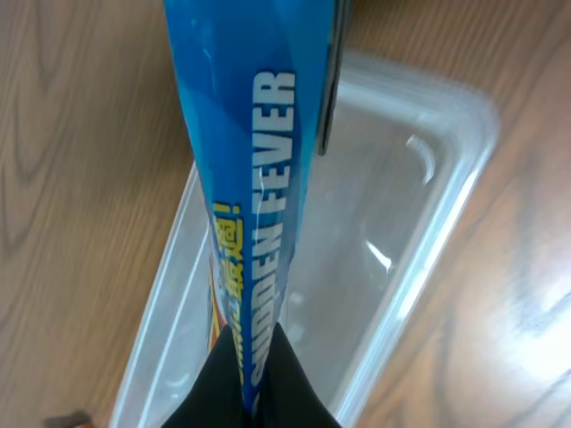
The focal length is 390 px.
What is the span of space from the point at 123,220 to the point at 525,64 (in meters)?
0.335

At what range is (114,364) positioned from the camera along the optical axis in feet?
1.257

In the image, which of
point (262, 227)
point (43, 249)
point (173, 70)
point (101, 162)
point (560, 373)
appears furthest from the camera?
point (43, 249)

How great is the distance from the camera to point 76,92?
36.8 centimetres

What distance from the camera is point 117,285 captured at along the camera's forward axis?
0.372 metres

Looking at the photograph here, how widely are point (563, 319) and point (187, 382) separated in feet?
0.960

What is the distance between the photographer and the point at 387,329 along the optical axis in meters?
0.279

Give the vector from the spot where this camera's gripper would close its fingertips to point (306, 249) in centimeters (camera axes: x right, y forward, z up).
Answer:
(2.4, 20.1, 0.8)

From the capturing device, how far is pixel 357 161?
27.5 cm

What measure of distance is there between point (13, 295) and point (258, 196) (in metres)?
0.504

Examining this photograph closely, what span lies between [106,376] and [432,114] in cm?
39.0

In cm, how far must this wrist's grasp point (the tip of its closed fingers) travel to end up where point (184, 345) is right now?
28.0

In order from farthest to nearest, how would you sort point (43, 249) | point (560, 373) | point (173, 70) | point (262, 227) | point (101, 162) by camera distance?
point (43, 249)
point (101, 162)
point (173, 70)
point (560, 373)
point (262, 227)

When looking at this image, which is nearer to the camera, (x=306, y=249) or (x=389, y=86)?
(x=389, y=86)

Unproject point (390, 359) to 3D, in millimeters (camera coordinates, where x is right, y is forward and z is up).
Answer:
(74, 280, -103)

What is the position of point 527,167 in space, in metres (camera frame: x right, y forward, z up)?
(0.143, 0.240, 0.028)

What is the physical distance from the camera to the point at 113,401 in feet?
1.275

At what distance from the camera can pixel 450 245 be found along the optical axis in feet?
0.850

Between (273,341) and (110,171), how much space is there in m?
0.335

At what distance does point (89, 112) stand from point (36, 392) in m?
0.341

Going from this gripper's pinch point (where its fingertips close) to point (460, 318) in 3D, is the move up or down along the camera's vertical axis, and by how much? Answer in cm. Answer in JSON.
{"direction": "down", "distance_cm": 3.3}

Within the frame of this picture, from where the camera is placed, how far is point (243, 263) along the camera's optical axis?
6.5cm

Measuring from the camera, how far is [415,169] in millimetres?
262

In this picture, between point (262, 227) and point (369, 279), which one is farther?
point (369, 279)

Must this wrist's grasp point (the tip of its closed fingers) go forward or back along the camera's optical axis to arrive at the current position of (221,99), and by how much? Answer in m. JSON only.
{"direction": "back", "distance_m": 0.036}

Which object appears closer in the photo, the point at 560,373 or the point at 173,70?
the point at 560,373

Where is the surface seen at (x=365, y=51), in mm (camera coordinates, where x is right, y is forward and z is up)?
(54, 267, 111)
